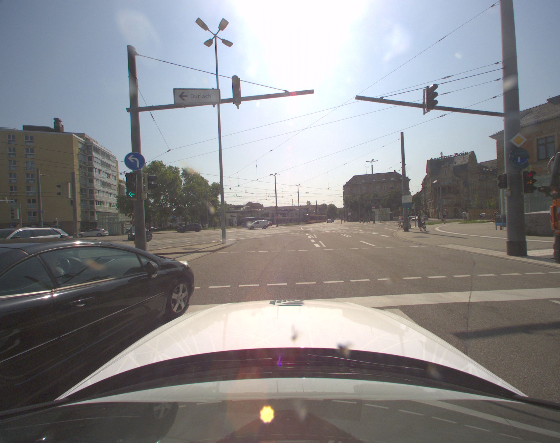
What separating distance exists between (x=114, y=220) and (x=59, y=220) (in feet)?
61.5

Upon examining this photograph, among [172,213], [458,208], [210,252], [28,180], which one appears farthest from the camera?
[458,208]

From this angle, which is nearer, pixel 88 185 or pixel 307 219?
pixel 88 185

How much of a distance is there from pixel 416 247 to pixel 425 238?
4784 mm

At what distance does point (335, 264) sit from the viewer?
7.31 metres

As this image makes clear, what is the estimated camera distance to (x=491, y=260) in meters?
7.48

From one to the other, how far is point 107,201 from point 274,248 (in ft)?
219

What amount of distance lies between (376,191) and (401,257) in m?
76.5

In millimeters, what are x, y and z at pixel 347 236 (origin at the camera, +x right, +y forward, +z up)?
(5756, 18846, -1421)

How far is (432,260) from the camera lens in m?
7.67

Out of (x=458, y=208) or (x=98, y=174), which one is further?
(x=458, y=208)

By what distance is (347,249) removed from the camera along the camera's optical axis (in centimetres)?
1114

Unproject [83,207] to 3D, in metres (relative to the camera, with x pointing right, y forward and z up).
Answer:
(-48.17, 50.46, 3.13)

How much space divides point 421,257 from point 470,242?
614 cm

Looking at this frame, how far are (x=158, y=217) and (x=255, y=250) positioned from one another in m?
61.8

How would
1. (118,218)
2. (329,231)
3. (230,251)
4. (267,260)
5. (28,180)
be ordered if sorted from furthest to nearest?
(28,180), (118,218), (329,231), (230,251), (267,260)

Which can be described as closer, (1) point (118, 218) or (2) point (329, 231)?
(2) point (329, 231)

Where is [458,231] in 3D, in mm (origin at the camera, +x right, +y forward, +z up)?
(14976, 17972, -922)

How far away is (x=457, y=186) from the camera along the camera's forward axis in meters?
79.5

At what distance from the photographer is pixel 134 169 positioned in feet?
22.5

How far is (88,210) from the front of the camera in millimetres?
51693

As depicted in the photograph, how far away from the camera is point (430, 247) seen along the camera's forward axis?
1101cm

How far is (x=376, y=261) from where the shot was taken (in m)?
7.57
